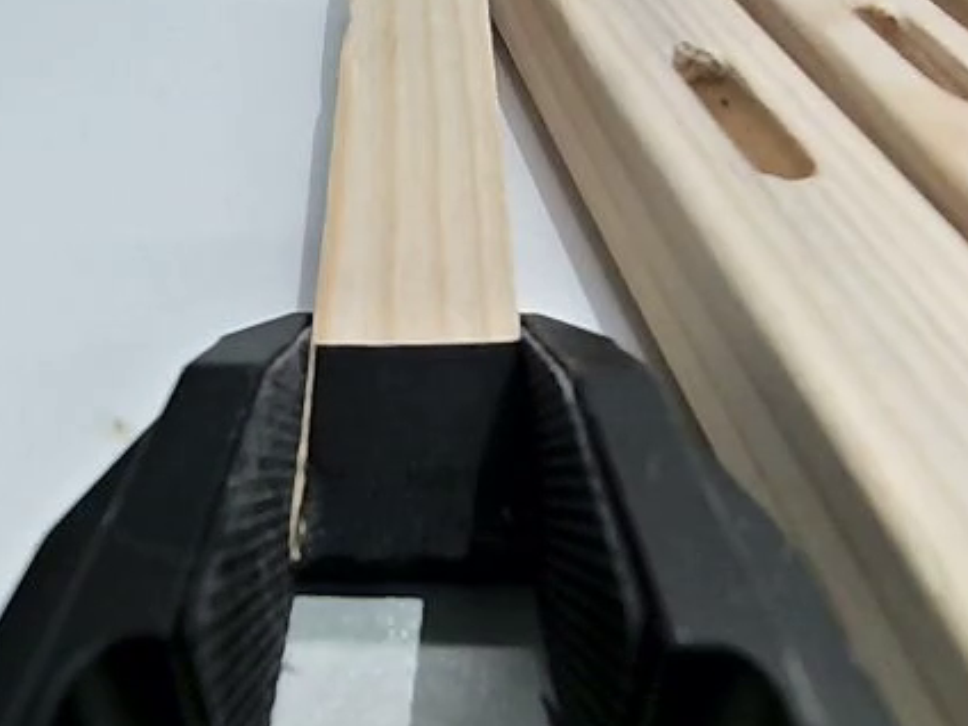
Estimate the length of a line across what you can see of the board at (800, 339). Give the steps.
Physical size ≈ 4.3 cm
Endpoints: (695, 407), (959, 239)
Size in pixels = √((959 − 695)² + (407 − 239)²) = 313 px
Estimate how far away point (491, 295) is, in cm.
9.4
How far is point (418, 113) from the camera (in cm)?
12.1
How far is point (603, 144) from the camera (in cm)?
12.4
